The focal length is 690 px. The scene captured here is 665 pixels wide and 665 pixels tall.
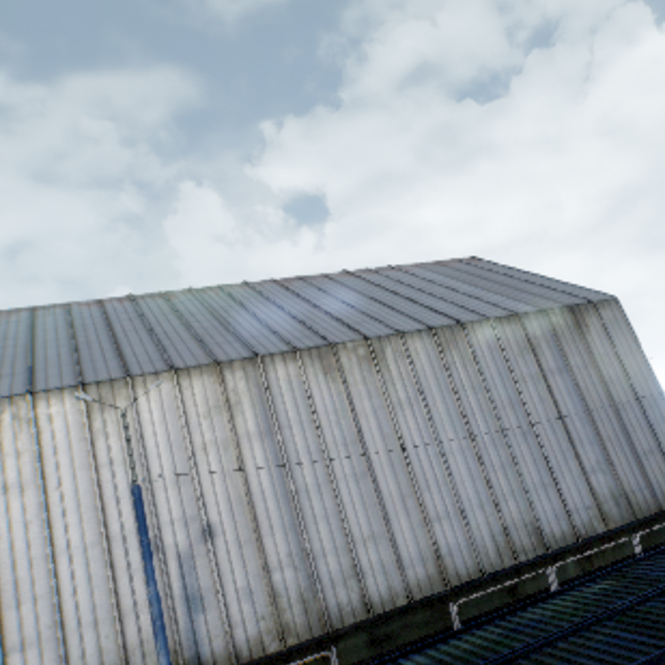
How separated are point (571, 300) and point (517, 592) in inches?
542

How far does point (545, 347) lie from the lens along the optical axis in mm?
28977

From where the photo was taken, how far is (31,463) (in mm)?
22326

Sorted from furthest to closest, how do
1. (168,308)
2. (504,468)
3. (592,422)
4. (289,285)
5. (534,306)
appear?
1. (289,285)
2. (168,308)
3. (534,306)
4. (592,422)
5. (504,468)

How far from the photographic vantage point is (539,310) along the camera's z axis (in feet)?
97.7

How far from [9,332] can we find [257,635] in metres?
16.9

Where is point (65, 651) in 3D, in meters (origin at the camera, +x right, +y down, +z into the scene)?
(-7.17, 8.79, 20.35)

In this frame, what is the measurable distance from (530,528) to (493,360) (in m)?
6.85

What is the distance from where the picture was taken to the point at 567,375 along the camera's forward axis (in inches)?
1126

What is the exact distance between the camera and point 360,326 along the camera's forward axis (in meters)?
28.8

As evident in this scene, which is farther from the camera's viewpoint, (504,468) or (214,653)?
(504,468)

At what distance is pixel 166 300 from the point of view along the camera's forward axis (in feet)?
114

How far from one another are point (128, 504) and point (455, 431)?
38.3ft

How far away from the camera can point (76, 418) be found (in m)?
23.2

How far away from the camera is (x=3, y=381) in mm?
24429

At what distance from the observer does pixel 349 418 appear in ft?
83.3

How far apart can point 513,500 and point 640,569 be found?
9224 mm

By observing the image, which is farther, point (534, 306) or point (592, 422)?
point (534, 306)

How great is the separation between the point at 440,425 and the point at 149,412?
10.4m

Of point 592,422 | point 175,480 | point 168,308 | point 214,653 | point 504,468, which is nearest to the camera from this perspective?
point 214,653

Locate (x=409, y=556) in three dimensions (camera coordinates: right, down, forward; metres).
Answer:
(2.78, 7.71, 23.63)

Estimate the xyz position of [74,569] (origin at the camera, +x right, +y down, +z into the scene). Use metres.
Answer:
(-7.29, 6.87, 21.31)
